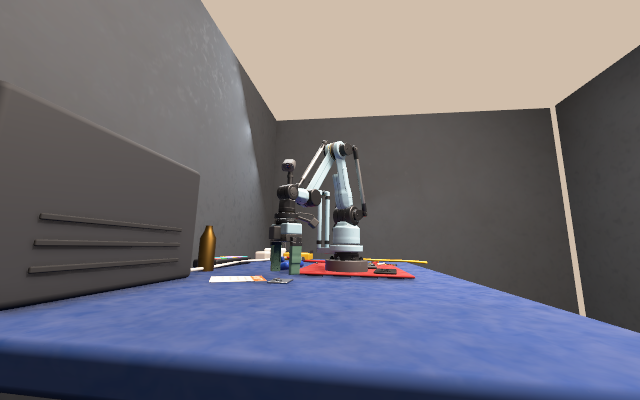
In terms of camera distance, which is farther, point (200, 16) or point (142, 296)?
point (200, 16)

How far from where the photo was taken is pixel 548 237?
2912 mm

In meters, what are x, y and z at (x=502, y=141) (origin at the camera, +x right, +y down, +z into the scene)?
(2.202, -0.706, 3.162)

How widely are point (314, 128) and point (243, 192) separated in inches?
58.31

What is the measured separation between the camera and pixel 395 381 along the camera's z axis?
0.680 feet

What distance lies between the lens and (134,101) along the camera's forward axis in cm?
129.9

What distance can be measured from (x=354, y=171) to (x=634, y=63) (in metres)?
2.61

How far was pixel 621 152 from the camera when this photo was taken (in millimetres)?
2327

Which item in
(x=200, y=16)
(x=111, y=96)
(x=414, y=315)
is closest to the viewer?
(x=414, y=315)

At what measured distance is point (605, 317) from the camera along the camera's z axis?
2482 millimetres

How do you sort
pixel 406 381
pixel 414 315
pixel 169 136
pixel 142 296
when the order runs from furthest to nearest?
pixel 169 136 > pixel 142 296 > pixel 414 315 > pixel 406 381

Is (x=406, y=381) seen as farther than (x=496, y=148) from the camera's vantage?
No

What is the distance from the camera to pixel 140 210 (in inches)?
23.07

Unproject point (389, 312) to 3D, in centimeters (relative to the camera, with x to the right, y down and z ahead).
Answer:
(10.8, 17.4, 40.6)

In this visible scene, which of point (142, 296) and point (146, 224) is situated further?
point (146, 224)

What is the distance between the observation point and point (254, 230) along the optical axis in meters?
2.82

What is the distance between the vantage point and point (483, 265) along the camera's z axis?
2952 mm

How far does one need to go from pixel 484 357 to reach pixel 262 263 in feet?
4.27

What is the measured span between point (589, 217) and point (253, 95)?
144.69 inches

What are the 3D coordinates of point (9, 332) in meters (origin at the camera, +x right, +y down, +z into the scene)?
(-0.335, 0.143, 0.283)

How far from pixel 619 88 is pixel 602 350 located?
3367mm

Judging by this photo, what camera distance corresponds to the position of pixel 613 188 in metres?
2.40

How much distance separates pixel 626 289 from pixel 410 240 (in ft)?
5.99
